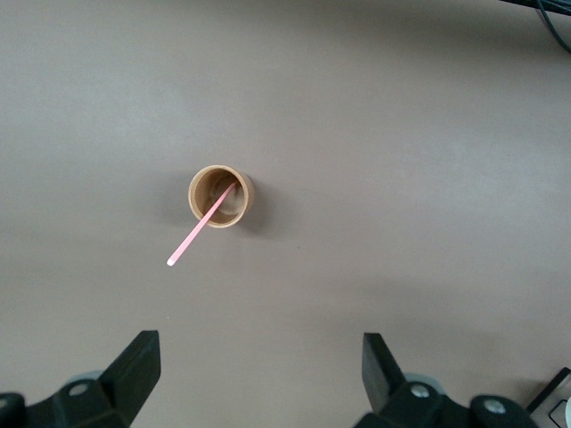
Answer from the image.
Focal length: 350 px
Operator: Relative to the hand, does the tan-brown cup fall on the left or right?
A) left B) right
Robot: A) left
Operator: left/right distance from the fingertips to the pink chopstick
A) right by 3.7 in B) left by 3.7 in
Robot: B) left by 3.7 in
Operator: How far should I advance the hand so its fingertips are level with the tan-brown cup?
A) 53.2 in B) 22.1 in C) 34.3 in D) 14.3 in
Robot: D) 14.3 in
